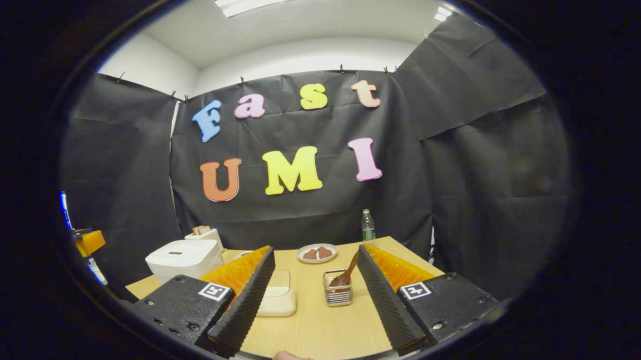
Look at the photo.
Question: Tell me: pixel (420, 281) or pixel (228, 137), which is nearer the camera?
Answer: Pixel (420, 281).

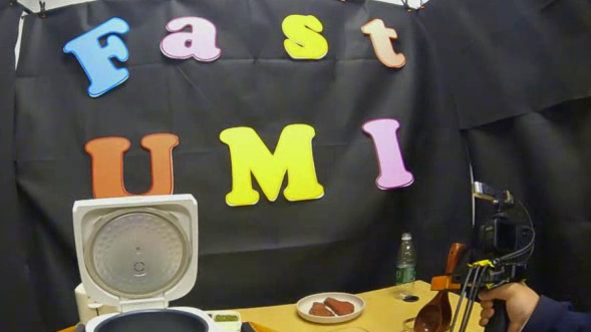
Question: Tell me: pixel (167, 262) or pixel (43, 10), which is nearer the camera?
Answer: Pixel (167, 262).

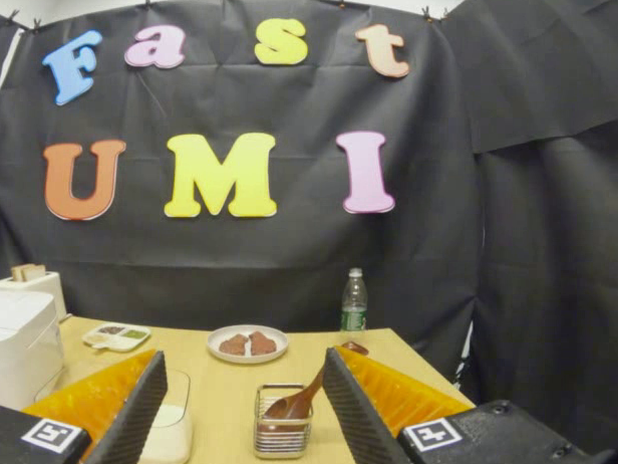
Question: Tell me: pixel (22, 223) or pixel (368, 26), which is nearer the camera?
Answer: Pixel (22, 223).

